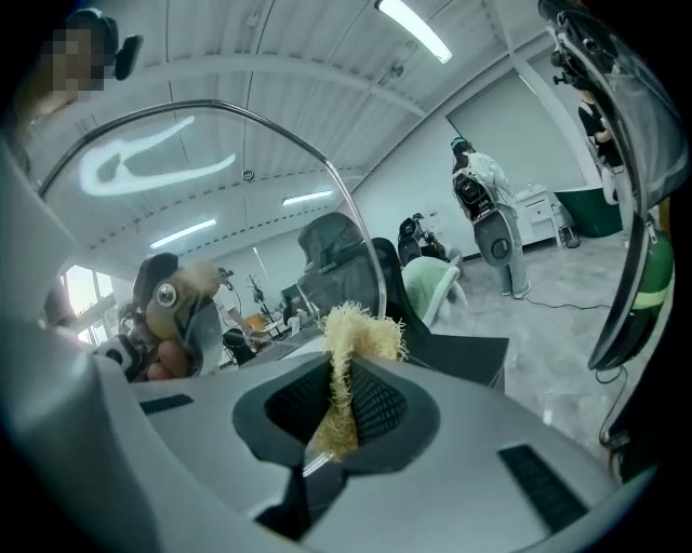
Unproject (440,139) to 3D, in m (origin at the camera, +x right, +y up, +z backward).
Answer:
(1.691, 2.333, -2.142)

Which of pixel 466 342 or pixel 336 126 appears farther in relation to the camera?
pixel 336 126

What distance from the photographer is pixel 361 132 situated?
229.2cm

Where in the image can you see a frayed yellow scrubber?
[351,342]

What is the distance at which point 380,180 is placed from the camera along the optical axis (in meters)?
3.409

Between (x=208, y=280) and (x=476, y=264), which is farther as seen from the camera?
(x=476, y=264)

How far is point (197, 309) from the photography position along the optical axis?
85mm

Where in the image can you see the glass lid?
(223,233)

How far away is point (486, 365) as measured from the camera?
0.166 meters

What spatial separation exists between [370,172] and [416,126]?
1426mm

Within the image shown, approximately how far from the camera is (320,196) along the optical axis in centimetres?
341.7

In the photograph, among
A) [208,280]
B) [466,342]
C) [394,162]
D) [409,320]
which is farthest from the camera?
[394,162]

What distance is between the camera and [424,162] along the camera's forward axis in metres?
2.537

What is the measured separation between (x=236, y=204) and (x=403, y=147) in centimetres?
341.2

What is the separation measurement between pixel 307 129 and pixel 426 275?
2.458 metres

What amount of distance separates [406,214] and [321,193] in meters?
1.873

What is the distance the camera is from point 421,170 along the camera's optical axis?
2.641m

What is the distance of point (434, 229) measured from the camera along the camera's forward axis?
9.474ft

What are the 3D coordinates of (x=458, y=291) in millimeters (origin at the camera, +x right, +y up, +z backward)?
(630, -102, -786)
